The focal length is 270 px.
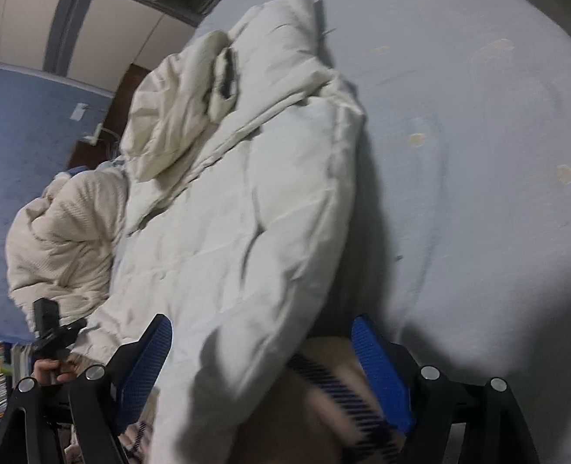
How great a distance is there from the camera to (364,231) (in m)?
0.191

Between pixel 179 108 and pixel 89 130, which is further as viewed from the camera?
pixel 89 130

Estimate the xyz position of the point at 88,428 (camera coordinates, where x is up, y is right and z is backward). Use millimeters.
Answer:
(-49, -49, -39)

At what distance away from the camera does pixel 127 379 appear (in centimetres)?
6.4

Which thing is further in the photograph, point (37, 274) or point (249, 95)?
point (37, 274)

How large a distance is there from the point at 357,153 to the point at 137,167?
1.109 ft

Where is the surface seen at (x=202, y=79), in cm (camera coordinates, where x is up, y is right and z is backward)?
(20.1, -10.2, -29.4)

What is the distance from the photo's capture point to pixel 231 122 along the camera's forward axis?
0.267 metres

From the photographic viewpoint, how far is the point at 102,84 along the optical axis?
1.481m

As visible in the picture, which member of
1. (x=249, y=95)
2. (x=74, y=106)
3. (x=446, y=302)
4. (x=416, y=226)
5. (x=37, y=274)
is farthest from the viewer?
(x=74, y=106)

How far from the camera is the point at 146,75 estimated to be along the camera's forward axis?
3.599 ft

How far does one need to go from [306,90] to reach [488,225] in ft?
0.591

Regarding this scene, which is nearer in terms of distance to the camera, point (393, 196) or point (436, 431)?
point (436, 431)

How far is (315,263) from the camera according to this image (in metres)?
0.145

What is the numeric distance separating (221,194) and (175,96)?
0.553ft

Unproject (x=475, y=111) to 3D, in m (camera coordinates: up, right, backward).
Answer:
(0.088, 0.138, -0.142)

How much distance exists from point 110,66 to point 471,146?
215.3 cm

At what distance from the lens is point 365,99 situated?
21.6 centimetres

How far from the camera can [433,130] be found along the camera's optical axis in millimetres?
166

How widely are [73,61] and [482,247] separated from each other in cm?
231.3

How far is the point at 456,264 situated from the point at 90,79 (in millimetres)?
2352

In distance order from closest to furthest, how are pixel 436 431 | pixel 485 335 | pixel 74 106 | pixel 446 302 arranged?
1. pixel 436 431
2. pixel 485 335
3. pixel 446 302
4. pixel 74 106

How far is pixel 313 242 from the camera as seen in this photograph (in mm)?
149
